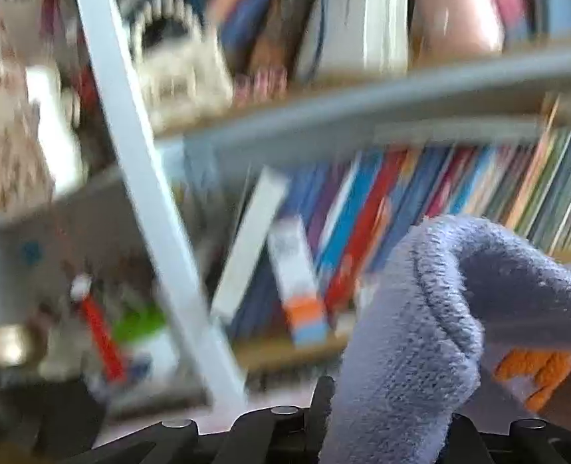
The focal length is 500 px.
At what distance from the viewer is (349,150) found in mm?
598

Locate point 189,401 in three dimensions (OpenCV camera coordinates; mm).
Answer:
(-134, 224, 630)

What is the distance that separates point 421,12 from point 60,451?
646 mm

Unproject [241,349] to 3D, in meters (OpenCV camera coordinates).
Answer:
(-0.057, 0.148, 0.614)

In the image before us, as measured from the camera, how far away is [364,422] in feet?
0.254

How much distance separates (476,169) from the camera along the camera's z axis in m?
0.583

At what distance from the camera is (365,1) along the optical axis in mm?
459

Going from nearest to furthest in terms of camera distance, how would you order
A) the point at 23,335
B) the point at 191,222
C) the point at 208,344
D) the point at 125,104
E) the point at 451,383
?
the point at 451,383 → the point at 125,104 → the point at 208,344 → the point at 23,335 → the point at 191,222

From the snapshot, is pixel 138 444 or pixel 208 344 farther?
pixel 208 344

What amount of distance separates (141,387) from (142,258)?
225 millimetres

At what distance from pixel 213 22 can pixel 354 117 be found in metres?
0.222

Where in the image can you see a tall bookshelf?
(420, 88)

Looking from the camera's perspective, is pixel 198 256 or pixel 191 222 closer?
pixel 198 256

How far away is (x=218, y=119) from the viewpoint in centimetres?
52.8

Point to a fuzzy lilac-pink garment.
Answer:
(520, 302)

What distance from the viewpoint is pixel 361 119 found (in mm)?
641

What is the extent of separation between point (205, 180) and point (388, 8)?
0.437m

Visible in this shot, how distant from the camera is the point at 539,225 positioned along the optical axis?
0.599m

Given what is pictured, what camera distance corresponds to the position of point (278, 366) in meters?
0.649
